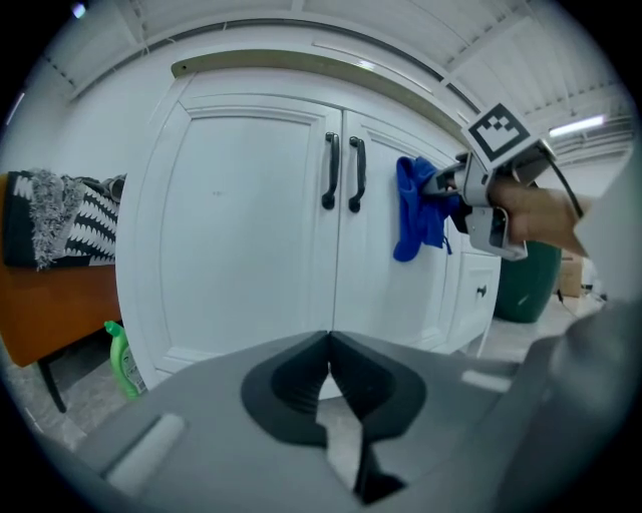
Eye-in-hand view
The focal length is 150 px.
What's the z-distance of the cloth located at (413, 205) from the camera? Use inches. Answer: 7.9
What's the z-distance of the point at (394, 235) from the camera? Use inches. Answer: 8.7
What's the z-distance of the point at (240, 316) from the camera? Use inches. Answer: 6.7
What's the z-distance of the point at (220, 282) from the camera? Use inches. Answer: 6.4
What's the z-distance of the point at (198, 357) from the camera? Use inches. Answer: 6.0
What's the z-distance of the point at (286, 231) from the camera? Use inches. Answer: 7.2
